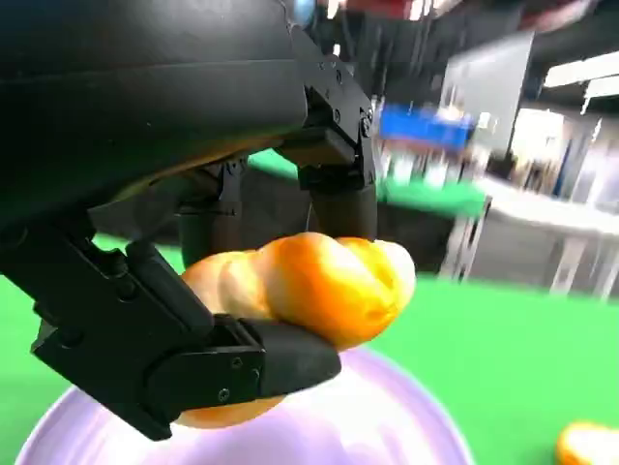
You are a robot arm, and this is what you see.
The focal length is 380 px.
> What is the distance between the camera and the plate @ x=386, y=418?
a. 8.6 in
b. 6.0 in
a
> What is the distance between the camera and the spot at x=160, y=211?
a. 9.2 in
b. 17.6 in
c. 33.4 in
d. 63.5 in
c
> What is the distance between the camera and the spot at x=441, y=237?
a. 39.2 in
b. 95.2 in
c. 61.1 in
a
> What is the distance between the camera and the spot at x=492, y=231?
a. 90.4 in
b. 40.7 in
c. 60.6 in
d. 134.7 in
b
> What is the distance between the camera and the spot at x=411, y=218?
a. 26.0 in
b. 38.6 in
b
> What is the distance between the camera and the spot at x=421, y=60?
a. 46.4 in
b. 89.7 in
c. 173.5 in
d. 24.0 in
b
